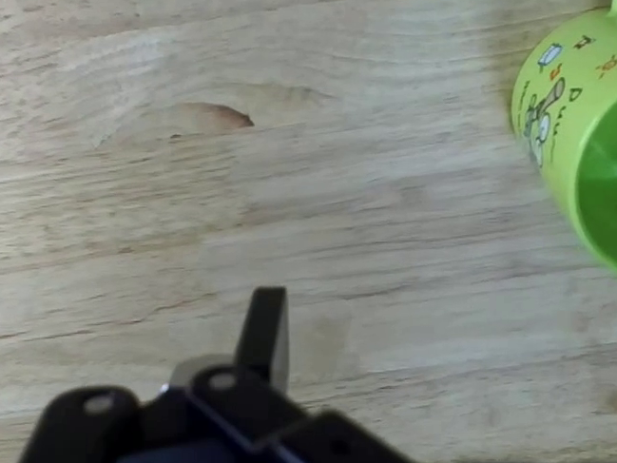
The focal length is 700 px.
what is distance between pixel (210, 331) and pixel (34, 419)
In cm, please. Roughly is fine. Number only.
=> 12
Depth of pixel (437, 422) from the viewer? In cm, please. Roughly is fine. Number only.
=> 41
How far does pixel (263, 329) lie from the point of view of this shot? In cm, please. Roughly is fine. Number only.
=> 14
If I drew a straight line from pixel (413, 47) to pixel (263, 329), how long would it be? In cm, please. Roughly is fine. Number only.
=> 21
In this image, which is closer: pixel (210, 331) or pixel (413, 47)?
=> pixel (413, 47)
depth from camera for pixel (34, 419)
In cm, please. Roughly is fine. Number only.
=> 42
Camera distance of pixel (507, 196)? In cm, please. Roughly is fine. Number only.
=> 34
